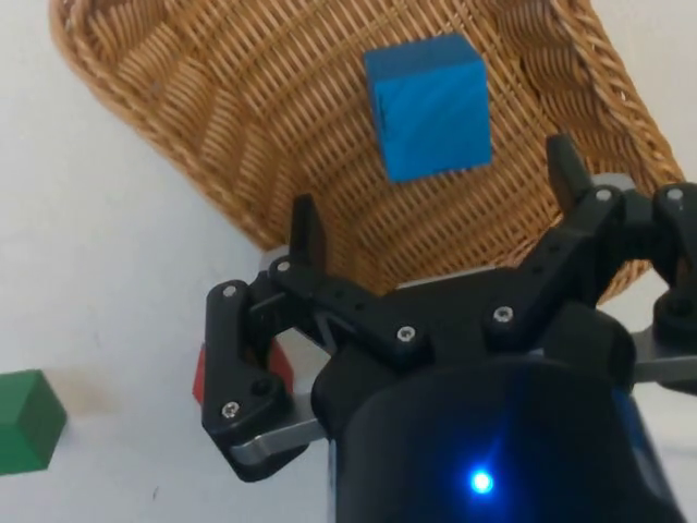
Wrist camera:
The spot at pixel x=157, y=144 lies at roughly 30.4 centimeters from the camera.
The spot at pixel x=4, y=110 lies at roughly 35.7 centimeters from the camera.
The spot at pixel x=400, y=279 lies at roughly 41.7 centimeters from the camera.
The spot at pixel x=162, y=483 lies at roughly 54.7 centimeters from the camera.
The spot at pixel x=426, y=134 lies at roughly 30.7 centimeters from the camera.
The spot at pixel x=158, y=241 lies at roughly 41.0 centimeters from the camera.
